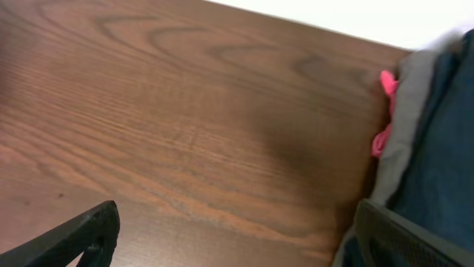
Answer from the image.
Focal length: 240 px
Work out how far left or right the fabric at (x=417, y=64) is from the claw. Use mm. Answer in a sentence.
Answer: Measured left/right from the fingertips, the fabric at (x=417, y=64) sits 265 mm right.
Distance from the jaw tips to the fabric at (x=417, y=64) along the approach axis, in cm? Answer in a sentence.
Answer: The forward distance from the fingertips along the approach axis to the fabric at (x=417, y=64) is 28.9 cm.
